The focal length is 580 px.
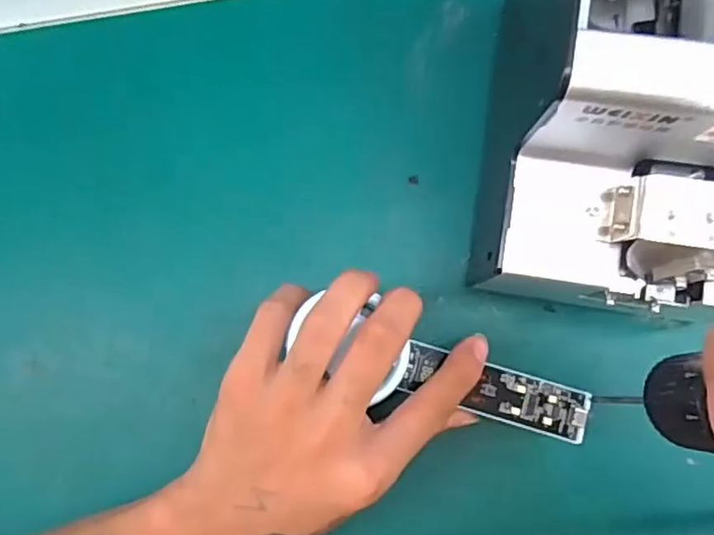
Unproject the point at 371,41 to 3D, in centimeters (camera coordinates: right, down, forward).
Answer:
(0.7, -14.2, 36.3)

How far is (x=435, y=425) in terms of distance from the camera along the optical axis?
0.27 metres

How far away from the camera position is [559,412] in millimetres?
298

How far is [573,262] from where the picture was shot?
0.896 feet

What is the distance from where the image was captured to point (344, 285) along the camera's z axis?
0.26 m

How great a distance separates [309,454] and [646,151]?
0.640ft

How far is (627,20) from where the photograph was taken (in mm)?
309

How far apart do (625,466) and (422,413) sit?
145 millimetres

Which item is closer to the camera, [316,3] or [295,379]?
[295,379]

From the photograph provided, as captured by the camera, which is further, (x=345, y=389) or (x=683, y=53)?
(x=345, y=389)

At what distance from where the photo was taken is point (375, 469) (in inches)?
9.78

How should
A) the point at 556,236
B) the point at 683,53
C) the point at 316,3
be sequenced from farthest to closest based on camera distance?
1. the point at 316,3
2. the point at 556,236
3. the point at 683,53

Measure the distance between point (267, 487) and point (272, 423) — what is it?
0.03 m

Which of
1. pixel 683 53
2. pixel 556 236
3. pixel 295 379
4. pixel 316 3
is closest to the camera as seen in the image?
pixel 683 53

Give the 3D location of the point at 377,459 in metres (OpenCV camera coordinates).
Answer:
(0.008, 0.082, 0.250)

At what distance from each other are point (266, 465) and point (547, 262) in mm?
158

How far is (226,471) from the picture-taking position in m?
0.27

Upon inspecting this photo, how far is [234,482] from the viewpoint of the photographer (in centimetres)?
26.3

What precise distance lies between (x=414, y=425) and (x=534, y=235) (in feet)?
0.35

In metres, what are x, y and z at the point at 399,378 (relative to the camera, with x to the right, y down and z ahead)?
(0.018, 0.052, 0.277)

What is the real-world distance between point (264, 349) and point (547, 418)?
0.475 feet

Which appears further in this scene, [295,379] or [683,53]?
[295,379]

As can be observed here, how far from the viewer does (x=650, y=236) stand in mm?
238
